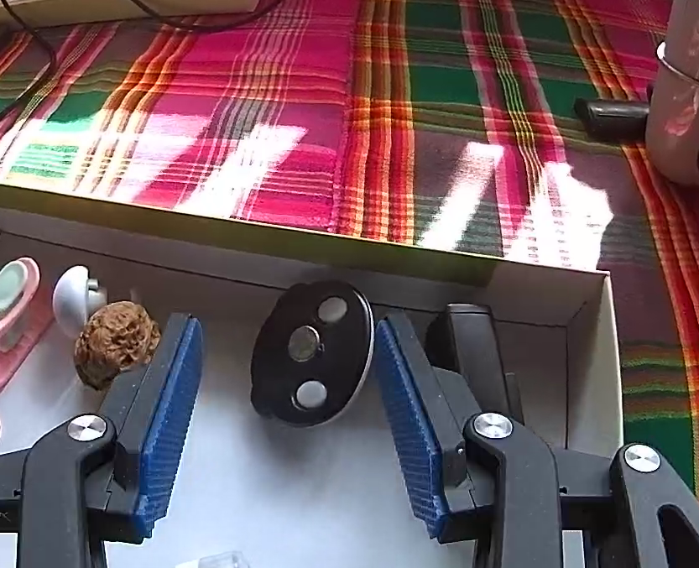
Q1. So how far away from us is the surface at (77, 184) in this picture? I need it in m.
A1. 0.212 m.

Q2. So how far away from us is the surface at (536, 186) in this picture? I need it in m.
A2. 0.215 m.

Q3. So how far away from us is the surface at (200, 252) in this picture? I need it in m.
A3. 0.172 m.

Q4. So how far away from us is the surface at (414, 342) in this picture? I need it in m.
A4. 0.109 m.

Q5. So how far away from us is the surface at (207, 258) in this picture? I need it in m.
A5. 0.174 m.

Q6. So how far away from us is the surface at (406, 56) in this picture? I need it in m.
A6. 0.269 m.

